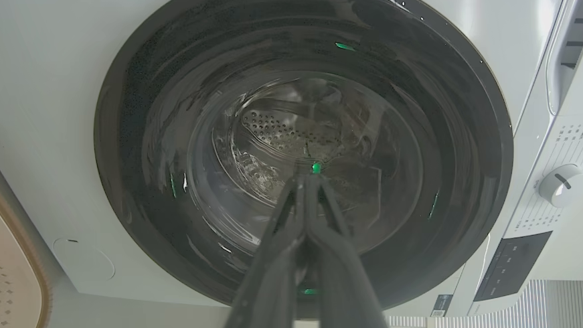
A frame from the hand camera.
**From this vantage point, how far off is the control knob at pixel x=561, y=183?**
roughly 0.404 m

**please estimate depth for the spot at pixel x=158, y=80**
roughly 0.350 m

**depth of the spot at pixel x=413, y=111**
roughly 0.347 m

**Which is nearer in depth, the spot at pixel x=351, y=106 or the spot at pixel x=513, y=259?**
the spot at pixel x=351, y=106

